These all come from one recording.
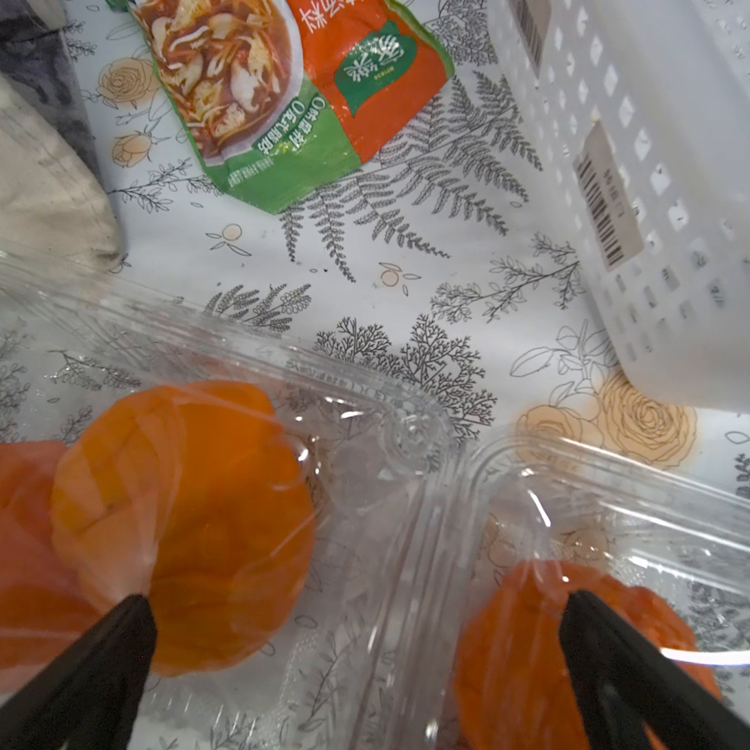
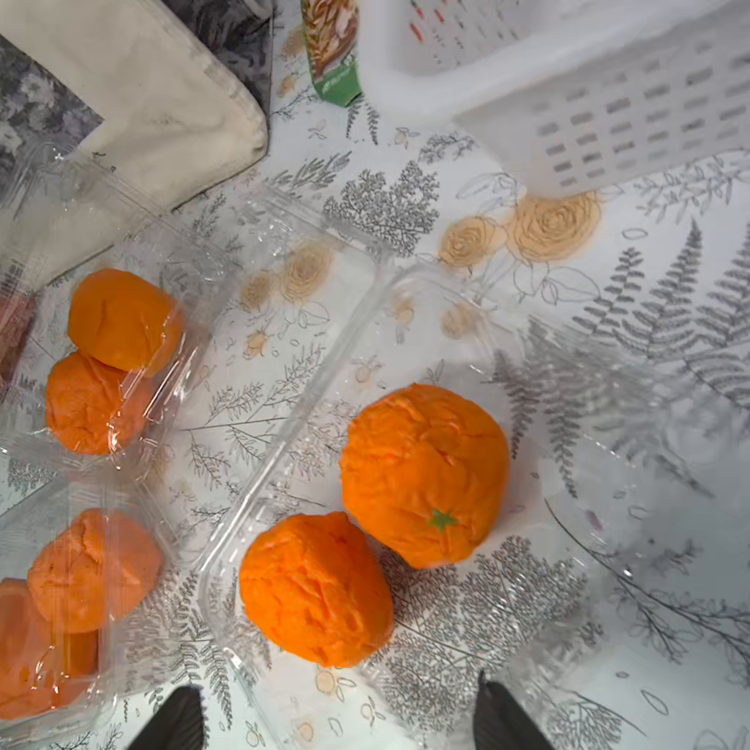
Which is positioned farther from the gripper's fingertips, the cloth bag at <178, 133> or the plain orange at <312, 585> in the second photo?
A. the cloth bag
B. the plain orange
A.
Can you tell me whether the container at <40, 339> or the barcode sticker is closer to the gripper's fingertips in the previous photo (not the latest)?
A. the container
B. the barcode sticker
B.
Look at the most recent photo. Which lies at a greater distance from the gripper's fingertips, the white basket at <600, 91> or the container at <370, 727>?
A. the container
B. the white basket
B.
